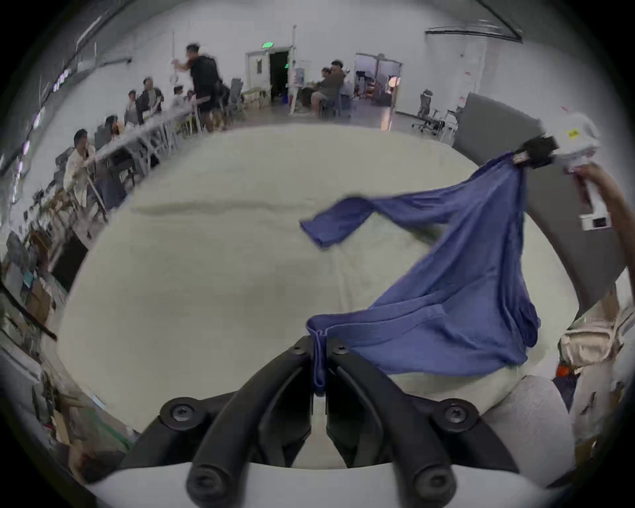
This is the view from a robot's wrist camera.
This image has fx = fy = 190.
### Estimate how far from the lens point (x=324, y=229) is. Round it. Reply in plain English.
The depth of point (x=324, y=229) is 16 in.

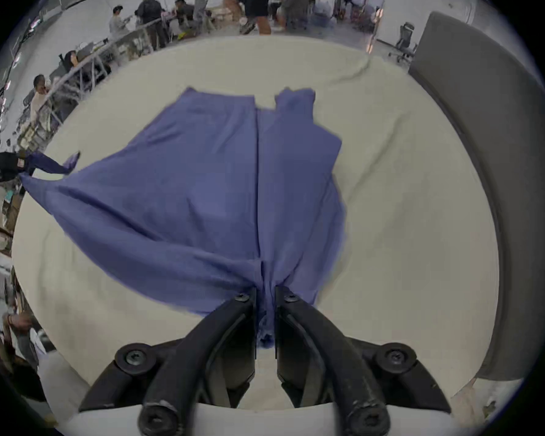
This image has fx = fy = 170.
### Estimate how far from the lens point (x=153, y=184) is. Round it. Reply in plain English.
The depth of point (x=153, y=184) is 7 in.

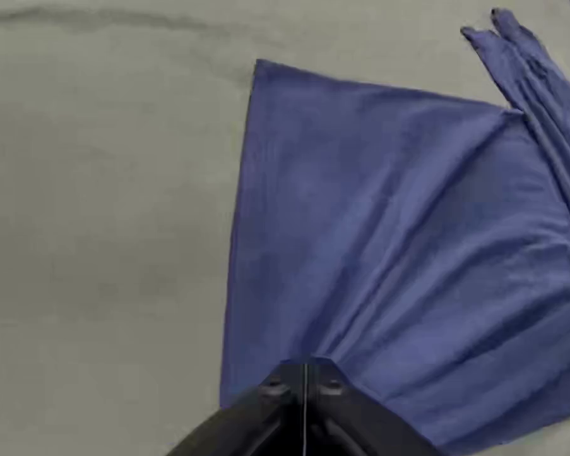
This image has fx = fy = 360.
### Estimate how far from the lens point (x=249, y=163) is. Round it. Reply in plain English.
The depth of point (x=249, y=163) is 11 in.

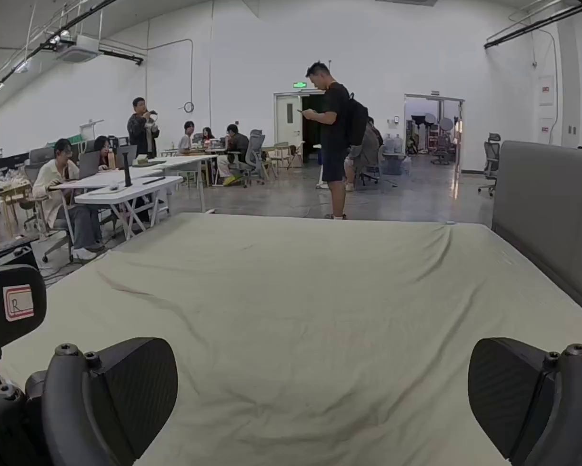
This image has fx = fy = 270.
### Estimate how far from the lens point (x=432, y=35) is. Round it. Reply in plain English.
The depth of point (x=432, y=35) is 202 in.

